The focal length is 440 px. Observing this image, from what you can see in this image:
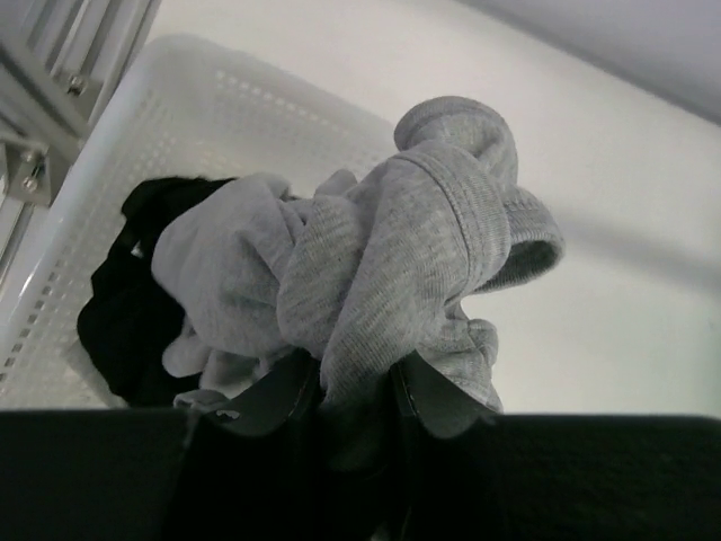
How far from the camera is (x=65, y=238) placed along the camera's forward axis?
310 mm

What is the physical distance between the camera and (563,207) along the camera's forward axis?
0.536m

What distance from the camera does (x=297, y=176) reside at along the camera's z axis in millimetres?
445

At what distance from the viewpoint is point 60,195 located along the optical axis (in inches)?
11.95

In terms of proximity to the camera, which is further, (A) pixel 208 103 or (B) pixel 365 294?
(A) pixel 208 103

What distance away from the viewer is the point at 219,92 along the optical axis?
1.240 feet

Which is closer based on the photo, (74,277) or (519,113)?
(74,277)

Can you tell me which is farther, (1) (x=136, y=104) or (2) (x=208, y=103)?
(2) (x=208, y=103)

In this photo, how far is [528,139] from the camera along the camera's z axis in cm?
53.6

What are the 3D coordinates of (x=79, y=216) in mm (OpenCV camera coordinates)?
(-205, -44, 316)

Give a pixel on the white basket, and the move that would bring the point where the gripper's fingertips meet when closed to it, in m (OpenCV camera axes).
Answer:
(225,113), offset (-0.123, -0.166, 0.250)

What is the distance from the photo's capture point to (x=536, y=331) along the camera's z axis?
50.5 centimetres

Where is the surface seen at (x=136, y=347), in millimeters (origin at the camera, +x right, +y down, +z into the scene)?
(-155, 48, 300)

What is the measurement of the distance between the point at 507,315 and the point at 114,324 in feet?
1.272

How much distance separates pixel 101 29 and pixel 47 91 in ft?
0.462

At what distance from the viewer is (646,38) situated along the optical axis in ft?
1.800

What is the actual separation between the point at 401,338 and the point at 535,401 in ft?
1.445

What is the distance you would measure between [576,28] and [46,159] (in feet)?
1.983

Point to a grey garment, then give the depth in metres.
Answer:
[383,248], 0.120 metres
